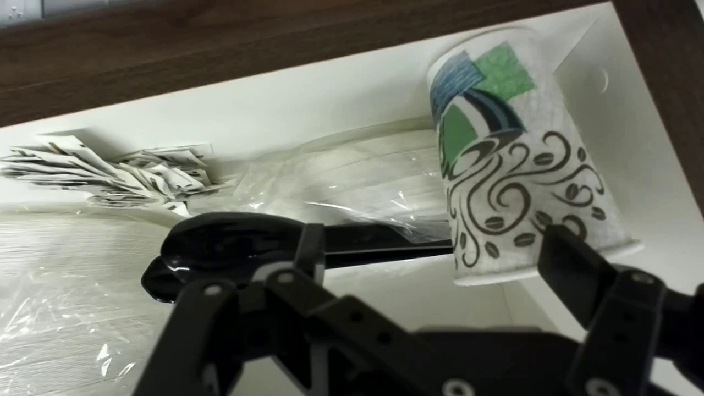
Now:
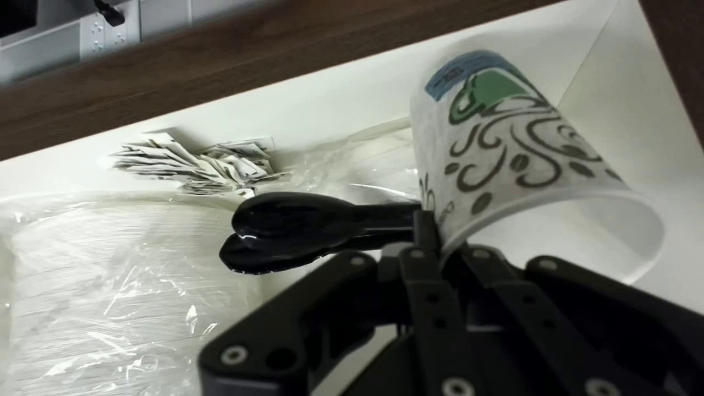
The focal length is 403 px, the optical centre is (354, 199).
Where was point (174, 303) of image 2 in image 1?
[79, 341]
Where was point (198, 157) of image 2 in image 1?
[116, 166]
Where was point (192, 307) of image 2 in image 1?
[104, 345]
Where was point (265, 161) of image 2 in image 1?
[201, 171]
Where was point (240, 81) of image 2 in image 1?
[175, 76]
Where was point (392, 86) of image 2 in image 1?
[356, 93]
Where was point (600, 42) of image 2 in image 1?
[571, 61]
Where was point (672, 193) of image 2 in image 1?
[644, 222]
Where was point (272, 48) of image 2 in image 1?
[216, 39]
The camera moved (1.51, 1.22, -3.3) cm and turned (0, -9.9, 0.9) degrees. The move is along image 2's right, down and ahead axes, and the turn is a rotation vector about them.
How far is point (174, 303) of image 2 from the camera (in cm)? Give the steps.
In image 1: (79, 341)
Lens distortion: small
Without the rotation = (79, 341) rotated by (0, 9.9, -0.9) degrees = (173, 331)
Parallax in y = 331 - 303 = 28 px
Pixels from centre = 331 - 199 = 132 px
Depth = (focal length × move down - pixels from centre × move ahead) / parallax = (403 × 1.22 - 132 × (-3.3)) / 28 = (491.66 - (-435.6)) / 28 = 927.26 / 28 = 33.1 cm
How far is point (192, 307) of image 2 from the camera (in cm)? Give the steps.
In image 1: (104, 345)
Lens distortion: small
Without the rotation = (104, 345) rotated by (0, 9.9, -0.9) degrees = (194, 336)
Parallax in y = 336 - 307 = 29 px
Pixels from centre = 336 - 199 = 137 px
Depth = (focal length × move down - pixels from centre × move ahead) / parallax = (403 × 1.22 - 137 × (-3.3)) / 29 = (491.66 - (-452.1)) / 29 = 943.76 / 29 = 32.5 cm
